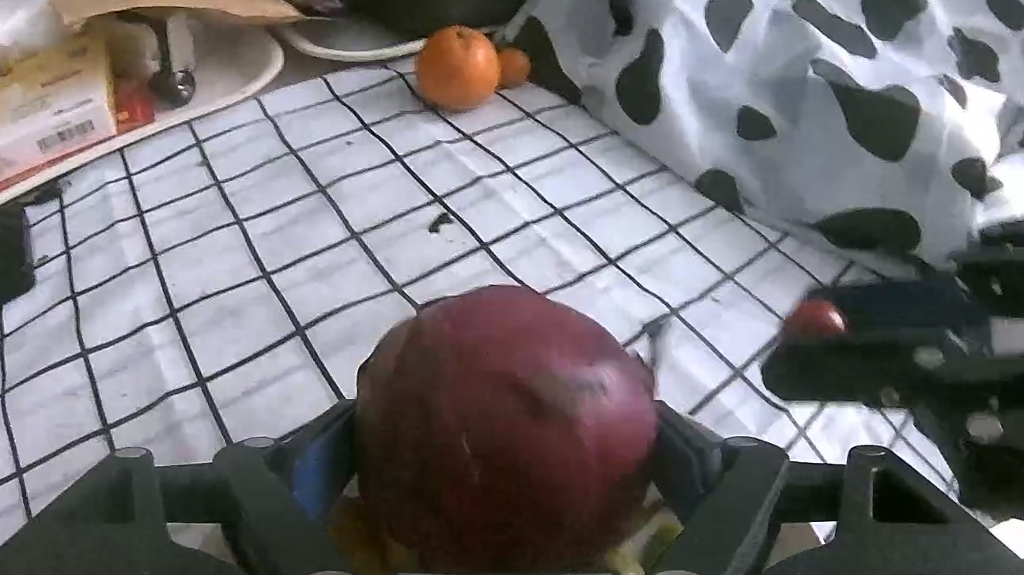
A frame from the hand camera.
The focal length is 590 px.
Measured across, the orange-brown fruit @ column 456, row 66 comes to 50 millimetres.
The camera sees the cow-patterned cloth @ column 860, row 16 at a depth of 372 millimetres.
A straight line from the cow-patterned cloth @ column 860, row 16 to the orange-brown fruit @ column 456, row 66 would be 326 millimetres long.
